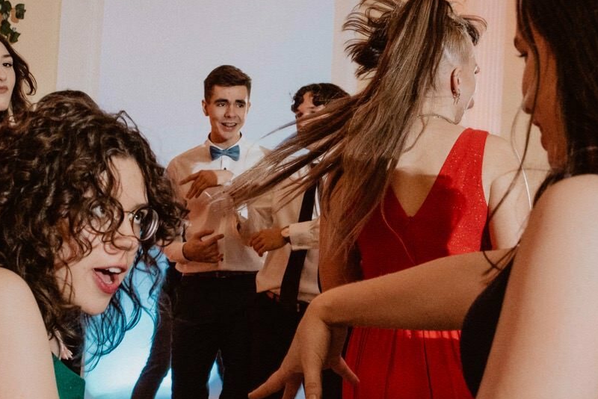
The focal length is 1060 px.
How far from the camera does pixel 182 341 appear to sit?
3847 millimetres

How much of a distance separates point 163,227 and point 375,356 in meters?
0.84

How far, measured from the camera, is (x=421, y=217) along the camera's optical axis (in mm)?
2221

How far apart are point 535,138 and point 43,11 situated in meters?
3.37

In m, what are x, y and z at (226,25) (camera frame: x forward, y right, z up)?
(6.91, -0.47, 1.13)

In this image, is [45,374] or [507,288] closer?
[507,288]

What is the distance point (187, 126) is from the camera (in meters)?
6.73

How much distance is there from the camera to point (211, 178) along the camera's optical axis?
4.03m

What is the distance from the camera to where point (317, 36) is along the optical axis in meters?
7.09

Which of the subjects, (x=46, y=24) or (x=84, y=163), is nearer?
(x=84, y=163)

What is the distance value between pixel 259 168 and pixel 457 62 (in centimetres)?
50

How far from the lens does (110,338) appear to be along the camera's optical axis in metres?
1.68

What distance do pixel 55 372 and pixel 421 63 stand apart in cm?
122

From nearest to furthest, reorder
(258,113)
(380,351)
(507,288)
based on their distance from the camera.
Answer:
(507,288) < (380,351) < (258,113)

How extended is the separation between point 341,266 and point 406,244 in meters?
0.19

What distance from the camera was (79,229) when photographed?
53.6 inches

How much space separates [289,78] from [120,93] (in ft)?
4.90

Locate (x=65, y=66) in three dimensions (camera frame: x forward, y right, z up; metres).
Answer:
(4.99, -1.09, 0.62)

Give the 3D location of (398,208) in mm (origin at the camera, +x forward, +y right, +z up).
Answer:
(2243, 211, -20)

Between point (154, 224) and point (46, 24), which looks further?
point (46, 24)

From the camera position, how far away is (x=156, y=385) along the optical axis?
500 centimetres

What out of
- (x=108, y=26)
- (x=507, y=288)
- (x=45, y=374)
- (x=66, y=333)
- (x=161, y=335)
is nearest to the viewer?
(x=507, y=288)

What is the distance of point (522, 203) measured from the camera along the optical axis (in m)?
2.32
